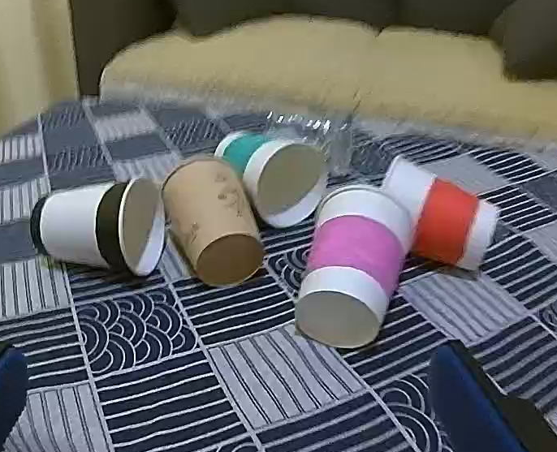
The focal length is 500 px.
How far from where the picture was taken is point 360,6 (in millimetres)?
1266

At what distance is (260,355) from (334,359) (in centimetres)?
4.7

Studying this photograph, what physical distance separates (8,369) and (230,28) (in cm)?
117.2

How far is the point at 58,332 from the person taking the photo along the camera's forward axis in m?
0.310

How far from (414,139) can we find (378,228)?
0.305 metres

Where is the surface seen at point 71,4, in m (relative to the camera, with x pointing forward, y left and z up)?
(0.971, 0.454, 0.499)

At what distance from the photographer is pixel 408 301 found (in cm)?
35.1

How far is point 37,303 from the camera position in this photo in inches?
13.21

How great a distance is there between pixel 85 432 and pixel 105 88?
928 millimetres

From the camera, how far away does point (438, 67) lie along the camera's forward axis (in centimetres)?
93.3

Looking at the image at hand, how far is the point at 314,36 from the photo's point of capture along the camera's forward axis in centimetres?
111.8

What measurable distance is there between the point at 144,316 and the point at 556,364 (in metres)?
0.286

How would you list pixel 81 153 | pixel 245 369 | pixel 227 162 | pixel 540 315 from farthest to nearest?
pixel 81 153
pixel 227 162
pixel 540 315
pixel 245 369

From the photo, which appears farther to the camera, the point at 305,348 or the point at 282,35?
the point at 282,35

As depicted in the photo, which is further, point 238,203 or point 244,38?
point 244,38

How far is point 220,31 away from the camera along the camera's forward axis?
1.124 meters

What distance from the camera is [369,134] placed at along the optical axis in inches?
23.44

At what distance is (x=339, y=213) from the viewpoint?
1.085 ft

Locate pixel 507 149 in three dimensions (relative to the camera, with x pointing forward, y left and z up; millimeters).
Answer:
(564, -284, 91)

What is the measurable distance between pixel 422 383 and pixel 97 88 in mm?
1021

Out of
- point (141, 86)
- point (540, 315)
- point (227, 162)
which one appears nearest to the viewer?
point (540, 315)

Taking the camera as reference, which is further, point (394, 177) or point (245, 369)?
point (394, 177)

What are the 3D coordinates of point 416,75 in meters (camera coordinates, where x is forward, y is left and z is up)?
(0.908, -0.270, 0.287)
